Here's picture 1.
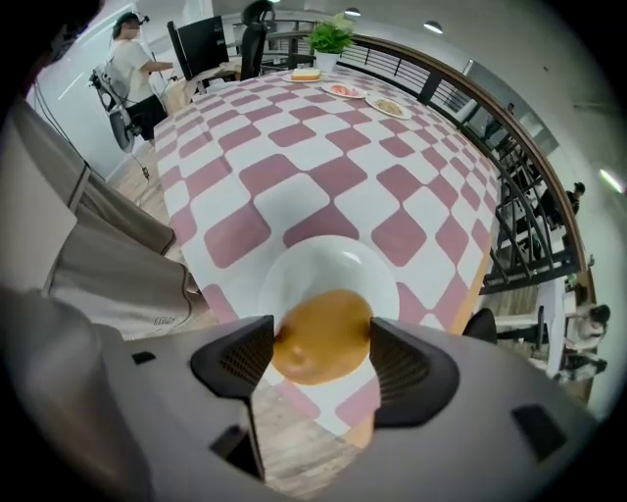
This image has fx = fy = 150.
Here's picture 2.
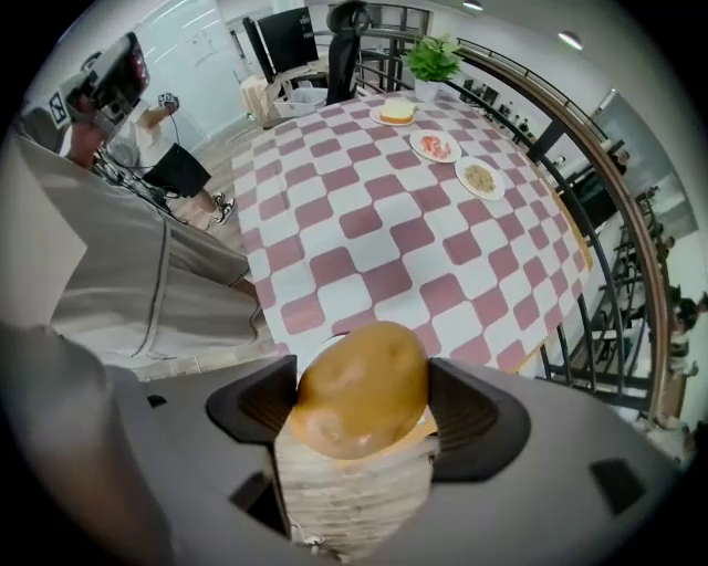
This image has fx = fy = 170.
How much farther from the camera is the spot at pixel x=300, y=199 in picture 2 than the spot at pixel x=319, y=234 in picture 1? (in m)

0.179 m.

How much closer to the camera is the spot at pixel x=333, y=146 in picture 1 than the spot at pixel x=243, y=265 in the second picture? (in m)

0.299 m.

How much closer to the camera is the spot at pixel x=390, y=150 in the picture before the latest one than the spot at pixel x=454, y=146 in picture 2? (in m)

0.117 m.

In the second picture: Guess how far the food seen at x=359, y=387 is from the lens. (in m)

0.065 m.

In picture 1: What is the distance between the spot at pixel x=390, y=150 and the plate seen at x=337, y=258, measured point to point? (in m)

0.267 m.

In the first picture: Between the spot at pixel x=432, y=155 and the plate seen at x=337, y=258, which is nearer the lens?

The plate seen at x=337, y=258.

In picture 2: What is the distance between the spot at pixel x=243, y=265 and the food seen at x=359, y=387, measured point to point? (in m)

0.649 m.

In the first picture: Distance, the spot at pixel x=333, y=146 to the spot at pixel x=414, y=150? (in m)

0.205 m.

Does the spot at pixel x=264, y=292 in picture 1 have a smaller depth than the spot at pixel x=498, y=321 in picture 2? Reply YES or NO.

YES.

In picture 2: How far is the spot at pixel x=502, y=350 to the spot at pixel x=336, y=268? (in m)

0.403 m.

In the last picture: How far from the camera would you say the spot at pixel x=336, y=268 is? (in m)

0.331 m.

